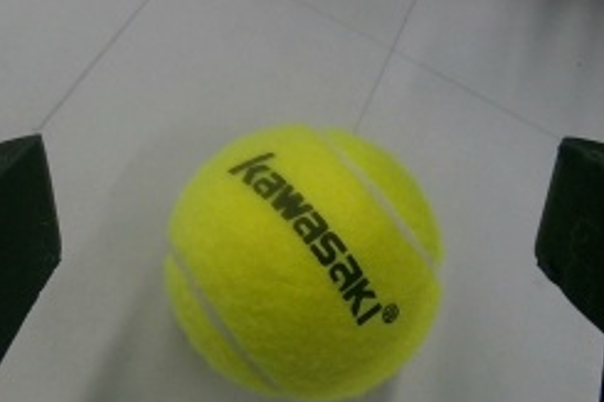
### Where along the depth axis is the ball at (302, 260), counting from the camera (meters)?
About 0.101 m.

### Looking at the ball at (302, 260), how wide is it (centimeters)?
About 5.9 cm.

